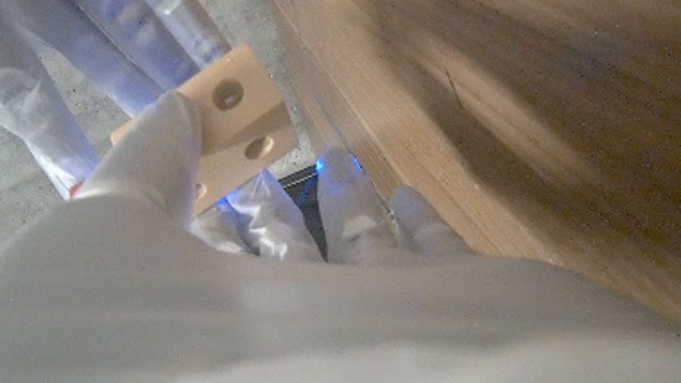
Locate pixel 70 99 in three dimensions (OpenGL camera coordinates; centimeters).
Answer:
(-50.7, 15.9, -70.5)

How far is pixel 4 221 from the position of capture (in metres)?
0.776

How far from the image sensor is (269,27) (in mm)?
769

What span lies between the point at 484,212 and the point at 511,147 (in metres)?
0.051

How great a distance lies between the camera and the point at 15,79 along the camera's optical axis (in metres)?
0.146

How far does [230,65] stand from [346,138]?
0.366 meters

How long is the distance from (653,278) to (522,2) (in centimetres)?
9.0

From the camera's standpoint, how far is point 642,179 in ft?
0.412

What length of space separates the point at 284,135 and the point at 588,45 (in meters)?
0.094

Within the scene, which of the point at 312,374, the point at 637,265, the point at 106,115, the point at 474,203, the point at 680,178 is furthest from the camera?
the point at 106,115

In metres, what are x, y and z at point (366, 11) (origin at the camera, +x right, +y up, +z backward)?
(0.015, 0.112, -0.288)

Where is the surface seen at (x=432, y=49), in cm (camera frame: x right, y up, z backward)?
(4.5, 6.5, -21.7)

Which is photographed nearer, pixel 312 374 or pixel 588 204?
pixel 312 374

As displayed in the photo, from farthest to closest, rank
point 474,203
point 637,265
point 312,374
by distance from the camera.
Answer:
point 474,203, point 637,265, point 312,374

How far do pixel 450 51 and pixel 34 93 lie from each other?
181 mm

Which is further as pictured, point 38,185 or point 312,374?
point 38,185

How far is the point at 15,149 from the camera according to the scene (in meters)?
0.708

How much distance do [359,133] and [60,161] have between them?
0.311 meters

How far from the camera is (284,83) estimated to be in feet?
2.785

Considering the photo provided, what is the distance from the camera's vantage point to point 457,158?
0.232 meters

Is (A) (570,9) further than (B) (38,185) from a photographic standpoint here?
No

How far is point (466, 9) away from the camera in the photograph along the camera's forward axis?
0.178m

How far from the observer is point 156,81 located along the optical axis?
19.4 centimetres
